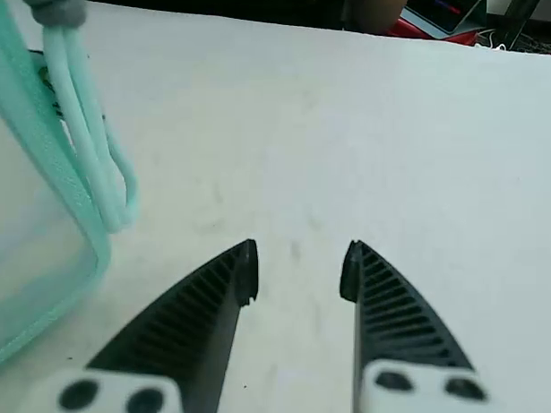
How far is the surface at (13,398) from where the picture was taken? About 7.3 in
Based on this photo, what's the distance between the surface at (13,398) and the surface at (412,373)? About 7.4 in
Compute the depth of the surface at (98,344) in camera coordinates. About 8.1 in
